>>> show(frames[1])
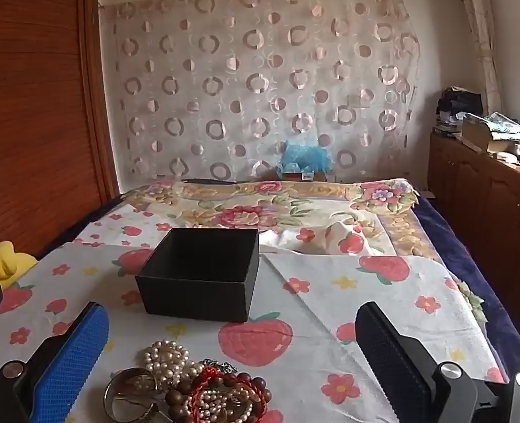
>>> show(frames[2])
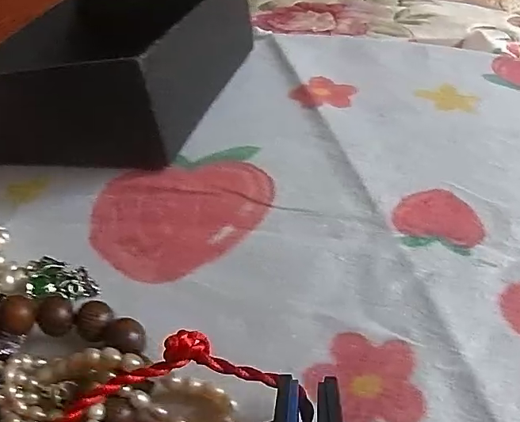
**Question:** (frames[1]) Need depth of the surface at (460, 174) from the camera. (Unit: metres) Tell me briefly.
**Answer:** It's about 1.62 meters away.

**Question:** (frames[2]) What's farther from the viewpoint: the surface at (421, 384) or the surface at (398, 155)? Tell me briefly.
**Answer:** The surface at (398, 155) is further.

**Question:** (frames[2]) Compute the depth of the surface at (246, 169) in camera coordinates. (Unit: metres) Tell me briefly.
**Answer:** Somewhere near 0.21 meters.

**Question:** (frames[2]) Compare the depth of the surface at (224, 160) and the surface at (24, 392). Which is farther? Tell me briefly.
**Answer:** The surface at (224, 160) is farther.

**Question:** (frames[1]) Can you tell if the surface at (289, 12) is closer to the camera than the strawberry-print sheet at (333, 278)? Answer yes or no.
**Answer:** no

